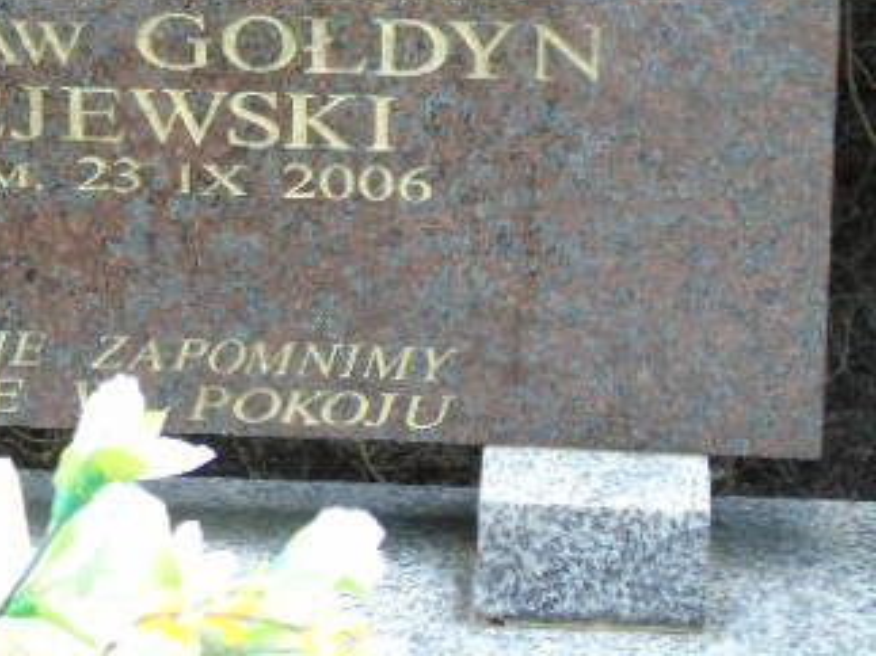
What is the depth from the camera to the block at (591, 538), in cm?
211.0
